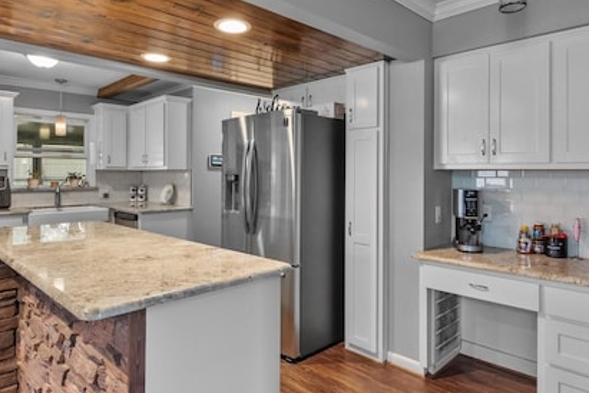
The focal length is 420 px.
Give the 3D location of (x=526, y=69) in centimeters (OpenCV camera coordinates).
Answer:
(145, -80, 255)

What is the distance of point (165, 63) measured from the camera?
11.3 ft

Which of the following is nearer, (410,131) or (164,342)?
(164,342)

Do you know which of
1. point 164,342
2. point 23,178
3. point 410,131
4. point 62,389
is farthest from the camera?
point 23,178

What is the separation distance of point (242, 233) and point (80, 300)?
2299mm

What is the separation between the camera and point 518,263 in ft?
8.27

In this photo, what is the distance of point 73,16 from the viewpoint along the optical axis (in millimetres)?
2362

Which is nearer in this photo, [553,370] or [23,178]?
[553,370]

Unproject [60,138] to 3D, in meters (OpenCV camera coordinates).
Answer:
(-3.08, -0.78, 5.55)

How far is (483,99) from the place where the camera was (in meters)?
2.75

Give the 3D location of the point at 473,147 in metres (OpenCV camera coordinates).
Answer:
(1.22, -0.34, 2.81)

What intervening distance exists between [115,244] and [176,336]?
1.00 metres

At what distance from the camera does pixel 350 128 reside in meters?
3.32

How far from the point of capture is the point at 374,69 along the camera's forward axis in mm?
3107

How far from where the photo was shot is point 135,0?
7.01 feet

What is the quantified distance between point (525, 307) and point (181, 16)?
256 centimetres

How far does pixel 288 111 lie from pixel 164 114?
2331 mm

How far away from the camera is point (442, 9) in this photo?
2855mm

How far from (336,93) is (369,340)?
6.85ft

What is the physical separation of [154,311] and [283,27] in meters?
1.82

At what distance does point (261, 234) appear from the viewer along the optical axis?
3.42m

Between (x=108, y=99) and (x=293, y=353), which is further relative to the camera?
(x=108, y=99)

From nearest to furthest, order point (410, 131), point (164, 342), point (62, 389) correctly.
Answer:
point (164, 342), point (62, 389), point (410, 131)
